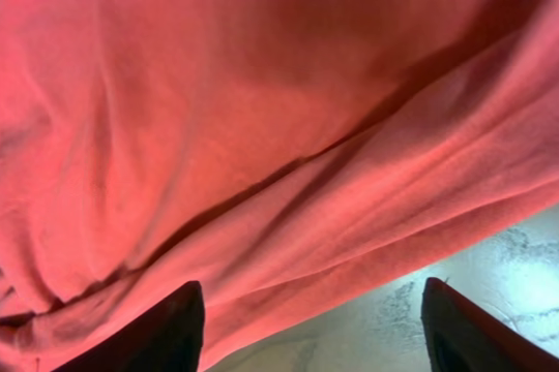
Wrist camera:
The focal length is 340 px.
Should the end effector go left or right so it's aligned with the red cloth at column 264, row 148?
left
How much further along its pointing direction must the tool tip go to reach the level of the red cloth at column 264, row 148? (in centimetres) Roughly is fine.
10
